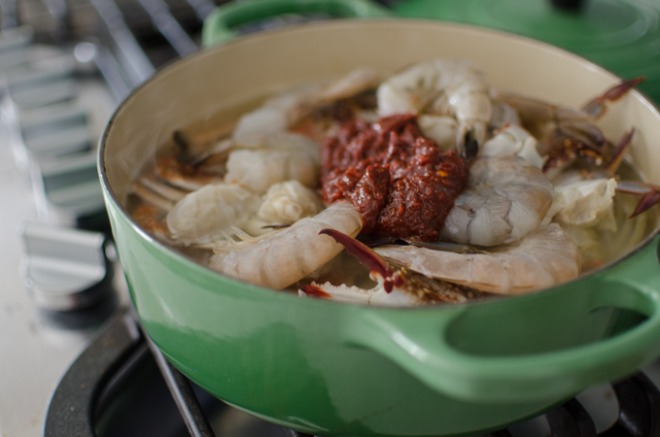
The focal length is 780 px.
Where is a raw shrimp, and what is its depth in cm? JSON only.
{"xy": [500, 262], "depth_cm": 29.5}
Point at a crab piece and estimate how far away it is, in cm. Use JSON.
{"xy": [388, 282], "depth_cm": 28.1}
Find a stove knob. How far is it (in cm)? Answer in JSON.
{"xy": [65, 267], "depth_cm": 40.8}
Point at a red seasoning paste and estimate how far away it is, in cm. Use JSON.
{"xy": [393, 177], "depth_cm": 35.8}
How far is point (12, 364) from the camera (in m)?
0.37
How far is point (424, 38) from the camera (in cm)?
46.9
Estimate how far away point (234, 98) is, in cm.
47.3
